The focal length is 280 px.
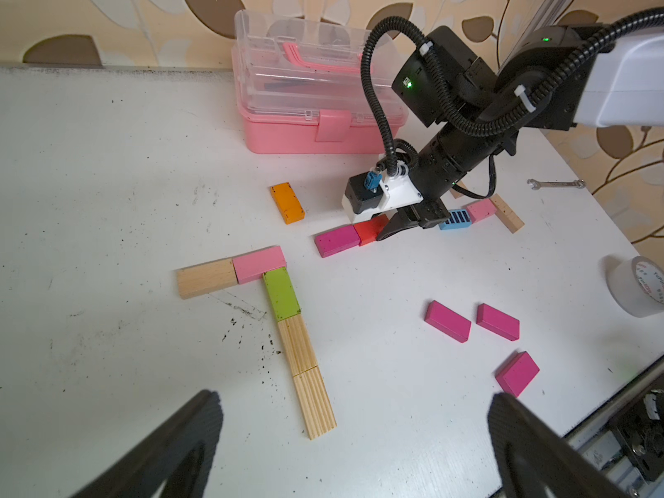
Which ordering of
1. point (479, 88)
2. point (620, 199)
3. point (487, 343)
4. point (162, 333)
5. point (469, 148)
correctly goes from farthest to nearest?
point (620, 199) → point (487, 343) → point (162, 333) → point (469, 148) → point (479, 88)

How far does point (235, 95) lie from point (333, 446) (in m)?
0.518

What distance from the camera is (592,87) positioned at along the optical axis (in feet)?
0.657

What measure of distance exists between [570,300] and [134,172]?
0.687 meters

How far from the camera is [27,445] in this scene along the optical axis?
0.259m

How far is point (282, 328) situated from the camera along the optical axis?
0.323 metres

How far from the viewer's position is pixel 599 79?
196 millimetres

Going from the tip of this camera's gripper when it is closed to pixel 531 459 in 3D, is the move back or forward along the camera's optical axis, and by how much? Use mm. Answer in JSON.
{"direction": "back", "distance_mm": 26}

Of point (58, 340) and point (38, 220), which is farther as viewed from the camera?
point (38, 220)

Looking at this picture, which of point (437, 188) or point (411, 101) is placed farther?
point (437, 188)

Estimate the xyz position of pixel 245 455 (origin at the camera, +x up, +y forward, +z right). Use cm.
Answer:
(-18.6, 27.6, -8.2)

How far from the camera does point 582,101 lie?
0.208 m

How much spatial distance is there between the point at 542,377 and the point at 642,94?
333 mm

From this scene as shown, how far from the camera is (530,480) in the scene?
0.242 feet

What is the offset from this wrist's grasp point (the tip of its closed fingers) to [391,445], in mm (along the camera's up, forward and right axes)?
(-151, 203, 56)

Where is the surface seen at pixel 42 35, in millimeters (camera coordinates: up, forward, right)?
(293, 446, -421)

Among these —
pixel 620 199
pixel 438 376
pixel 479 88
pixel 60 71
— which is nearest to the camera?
pixel 479 88

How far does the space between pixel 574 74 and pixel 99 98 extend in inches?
23.23

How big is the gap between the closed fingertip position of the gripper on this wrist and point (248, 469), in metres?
0.245

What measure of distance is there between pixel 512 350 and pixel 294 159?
426 millimetres

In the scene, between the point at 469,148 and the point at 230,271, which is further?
the point at 230,271

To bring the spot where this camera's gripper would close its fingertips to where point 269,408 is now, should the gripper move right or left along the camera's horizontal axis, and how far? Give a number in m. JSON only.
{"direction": "left", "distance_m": 0.072}

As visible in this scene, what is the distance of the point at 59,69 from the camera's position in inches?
17.87

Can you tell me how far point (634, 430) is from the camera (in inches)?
13.39

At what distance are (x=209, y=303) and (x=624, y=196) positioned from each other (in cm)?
86.2

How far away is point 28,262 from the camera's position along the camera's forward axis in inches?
12.78

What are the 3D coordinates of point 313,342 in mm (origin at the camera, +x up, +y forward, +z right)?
(-104, 334, -21)
